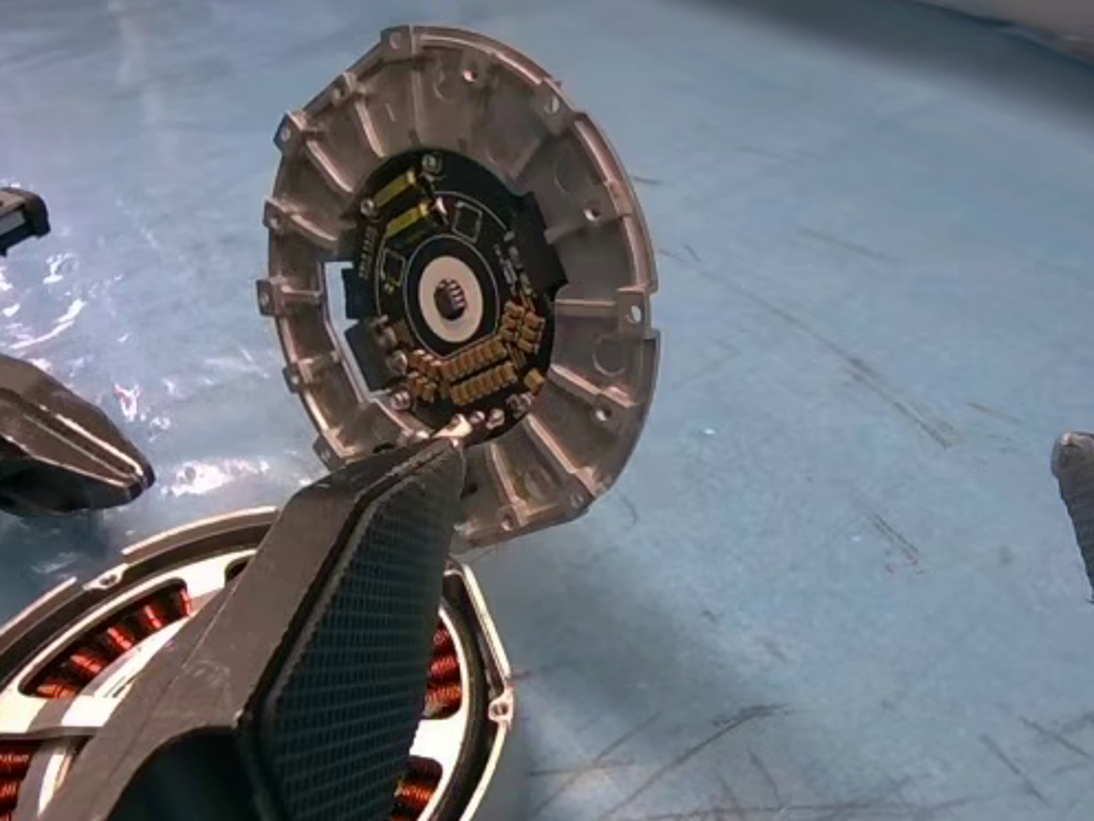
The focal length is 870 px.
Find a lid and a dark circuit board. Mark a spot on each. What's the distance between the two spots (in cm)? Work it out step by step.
Lid: pixel (454, 214), depth ≈ 16.0 cm
Dark circuit board: pixel (454, 278), depth ≈ 16.4 cm
Difference in the image plane ≈ 1.1 cm
Depth difference = 16.4 − 16.0 = 0.4 cm
Total distance = √(difference in the image plane² + depth difference²) = √(1.1² + 0.4²) = 1.2 cm
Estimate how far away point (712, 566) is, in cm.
20.9
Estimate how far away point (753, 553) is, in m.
0.21
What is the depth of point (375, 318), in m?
0.17
